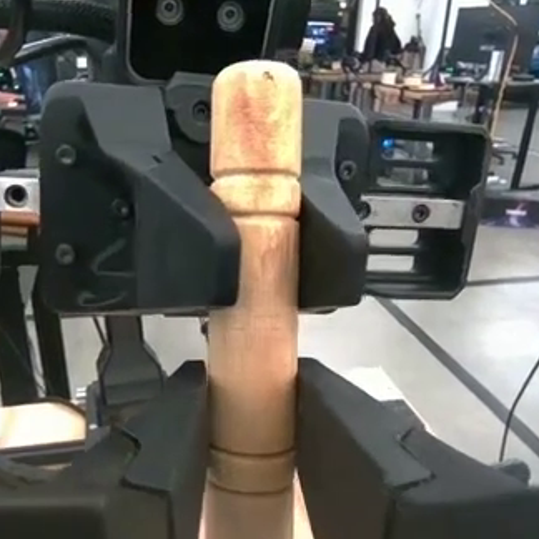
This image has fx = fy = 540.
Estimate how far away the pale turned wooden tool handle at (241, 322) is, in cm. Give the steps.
Actual size ≈ 1.6 cm
Edge pixels: (210, 322), (296, 324)
Size in pixels = √((296 − 210)² + (324 − 322)²) = 86 px
Depth = focal length × actual size / size in pixels = 540 × 1.6 / 86 = 10.0 cm
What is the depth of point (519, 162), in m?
4.516
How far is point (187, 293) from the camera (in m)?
0.098
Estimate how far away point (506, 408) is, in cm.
214.6
